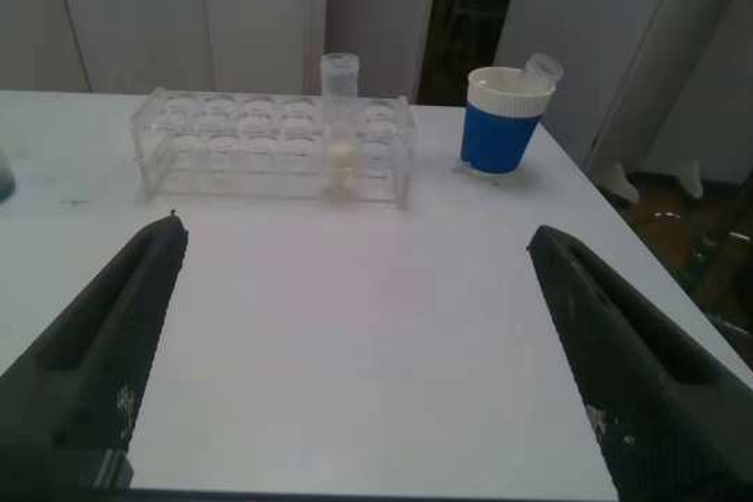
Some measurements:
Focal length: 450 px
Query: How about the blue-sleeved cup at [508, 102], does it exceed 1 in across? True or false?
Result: true
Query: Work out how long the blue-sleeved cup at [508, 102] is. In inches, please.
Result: 4.0 in
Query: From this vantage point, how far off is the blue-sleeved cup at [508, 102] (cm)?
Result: 39.9 cm
